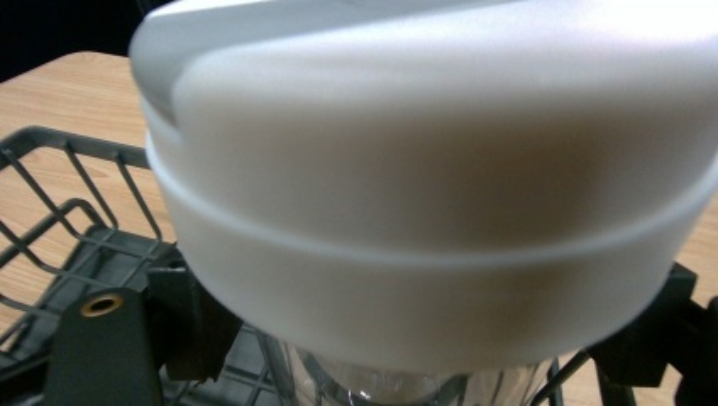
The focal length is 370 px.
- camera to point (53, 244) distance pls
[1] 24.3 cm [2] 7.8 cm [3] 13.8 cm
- 1
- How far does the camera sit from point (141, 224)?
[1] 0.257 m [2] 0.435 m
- 1
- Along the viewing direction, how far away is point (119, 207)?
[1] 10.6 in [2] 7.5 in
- 1
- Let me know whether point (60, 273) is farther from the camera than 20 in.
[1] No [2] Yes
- 1
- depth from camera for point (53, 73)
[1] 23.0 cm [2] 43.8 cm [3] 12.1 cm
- 2
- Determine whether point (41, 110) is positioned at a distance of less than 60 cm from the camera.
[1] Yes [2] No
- 1
